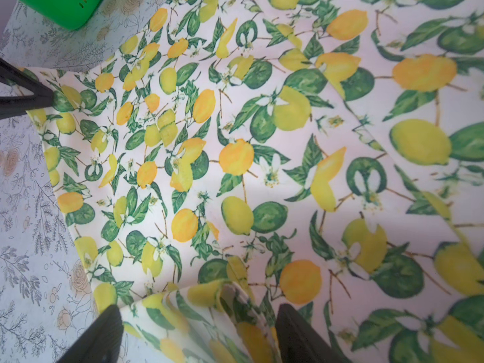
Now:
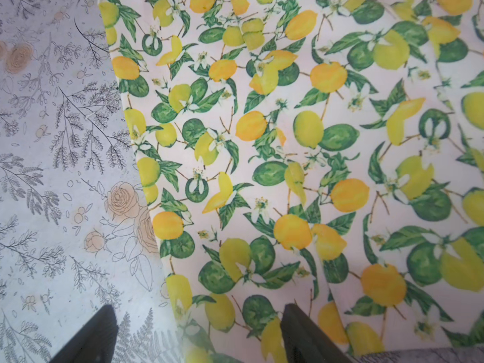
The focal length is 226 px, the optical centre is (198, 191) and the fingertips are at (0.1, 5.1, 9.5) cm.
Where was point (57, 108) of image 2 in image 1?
[35, 199]
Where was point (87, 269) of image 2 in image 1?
[60, 347]
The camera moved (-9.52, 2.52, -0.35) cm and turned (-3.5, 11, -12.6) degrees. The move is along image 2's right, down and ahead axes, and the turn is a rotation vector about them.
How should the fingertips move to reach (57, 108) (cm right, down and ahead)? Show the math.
Match in image 1: (35, 199)
Lens distortion: small
With the camera's turn undone = (35, 199) rotated by (3.5, -11, 12.6) degrees = (-39, 138)
Shift in x = -39 − 57 = -96 px
Pixels from centre = -39 − 198 = -237 px
Depth = (focal length × move right − pixels from centre × move ahead) ÷ shift = (226 × (-9.52) − (-237) × (-0.35)) ÷ (-96) = (-2151.52 − 82.95) ÷ (-96) = -2234.47 ÷ (-96) = 23.3 cm
Right of the camera ≈ -14.7 cm
Down from the camera ≈ -8.0 cm
Offset = (right, down, depth) − fingertips = (-14.7, -8.0, 23.3) − (0.1, 5.1, 9.5) = (-14.8, -13.1, 13.8) cm
Is that point where the fingertips would close? no
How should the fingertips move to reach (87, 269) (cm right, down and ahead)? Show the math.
Match in image 1: (60, 347)
Lens distortion: small
With the camera's turn undone = (60, 347) rotated by (3.5, -11, 12.6) degrees = (-37, 309)
Shift in x = -37 − 87 = -124 px
Pixels from centre = -37 − 198 = -235 px
Depth = (focal length × move right − pixels from centre × move ahead) ÷ shift = (226 × (-9.52) − (-235) × (-0.35)) ÷ (-124) = (-2151.52 − 82.25) ÷ (-124) = -2233.77 ÷ (-124) = 18.0 cm
Right of the camera ≈ -8.9 cm
Down from the camera ≈ 5.9 cm
Offset = (right, down, depth) − fingertips = (-8.9, 5.9, 18.0) − (0.1, 5.1, 9.5) = (-9.0, 0.8, 8.5) cm
Is that point where the fingertips would close? no
